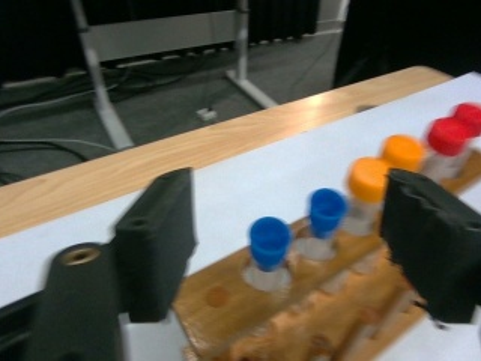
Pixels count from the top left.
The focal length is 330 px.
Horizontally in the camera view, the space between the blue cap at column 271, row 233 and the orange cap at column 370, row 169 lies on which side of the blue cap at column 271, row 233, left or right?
Right
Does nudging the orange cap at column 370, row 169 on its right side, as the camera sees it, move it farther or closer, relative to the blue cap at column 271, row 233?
Closer
